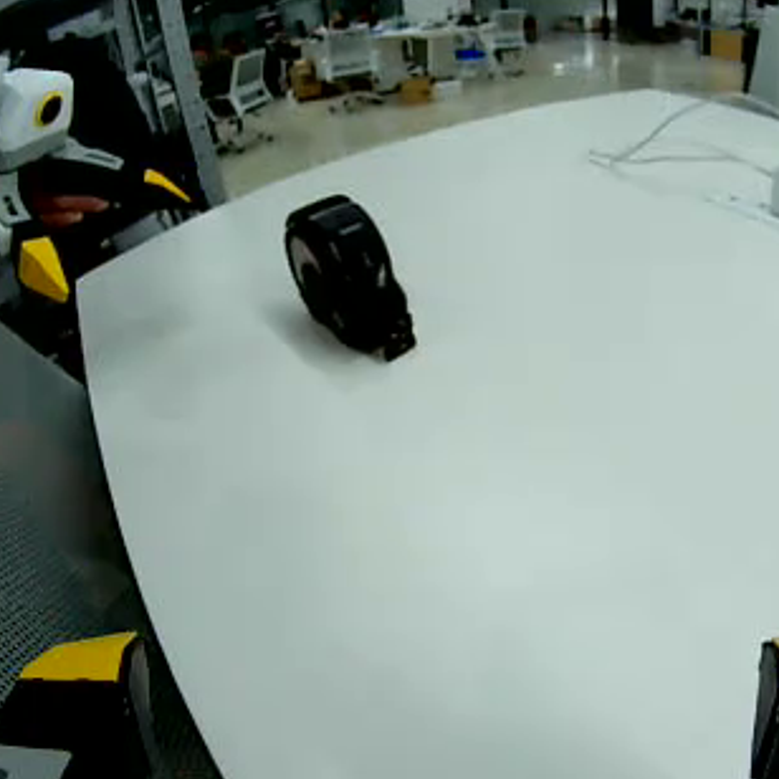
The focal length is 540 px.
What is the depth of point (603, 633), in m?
0.181
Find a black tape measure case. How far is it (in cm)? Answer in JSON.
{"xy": [337, 254], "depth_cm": 29.8}
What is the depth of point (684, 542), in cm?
20.7
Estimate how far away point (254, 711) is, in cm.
16.4
